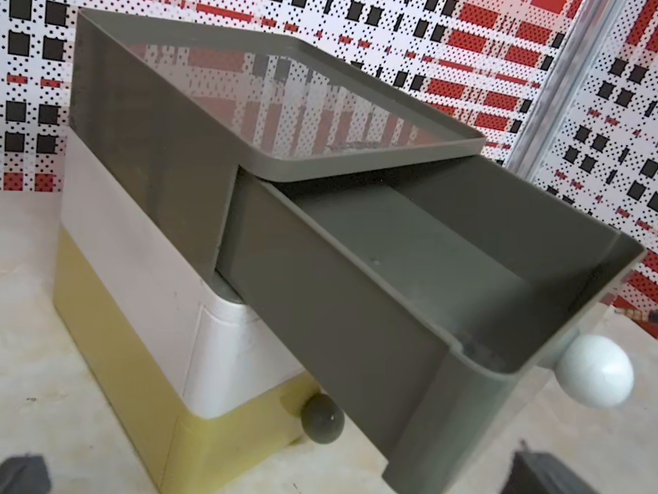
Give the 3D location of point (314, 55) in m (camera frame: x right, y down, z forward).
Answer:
(-0.014, -0.155, 0.417)

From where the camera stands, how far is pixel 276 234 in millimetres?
203

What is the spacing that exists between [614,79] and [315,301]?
77.6 centimetres

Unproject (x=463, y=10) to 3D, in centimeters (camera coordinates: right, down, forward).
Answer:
(18.1, -30.6, 68.5)

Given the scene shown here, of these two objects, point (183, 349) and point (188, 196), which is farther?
point (183, 349)

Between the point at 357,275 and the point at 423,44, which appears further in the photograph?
the point at 423,44

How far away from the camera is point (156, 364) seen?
0.279 metres

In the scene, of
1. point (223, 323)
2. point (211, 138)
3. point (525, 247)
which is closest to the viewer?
point (211, 138)

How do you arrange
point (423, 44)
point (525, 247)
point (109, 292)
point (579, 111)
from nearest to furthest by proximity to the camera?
point (109, 292)
point (525, 247)
point (423, 44)
point (579, 111)

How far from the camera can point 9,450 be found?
0.943 feet

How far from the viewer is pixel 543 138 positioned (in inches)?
34.05

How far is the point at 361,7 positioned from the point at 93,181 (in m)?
0.438

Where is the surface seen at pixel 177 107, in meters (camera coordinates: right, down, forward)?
(-0.073, -0.063, 0.227)

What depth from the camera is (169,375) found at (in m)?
0.271

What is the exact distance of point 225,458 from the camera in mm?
298

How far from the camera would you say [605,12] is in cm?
76.9

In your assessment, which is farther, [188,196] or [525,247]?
[525,247]

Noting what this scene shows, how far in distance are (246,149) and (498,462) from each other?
0.340 m

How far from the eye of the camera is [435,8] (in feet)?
2.172

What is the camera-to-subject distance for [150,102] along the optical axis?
0.240m

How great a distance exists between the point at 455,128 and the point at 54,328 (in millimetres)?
325

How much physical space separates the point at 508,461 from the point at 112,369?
1.023ft

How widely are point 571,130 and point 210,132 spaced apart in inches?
30.60
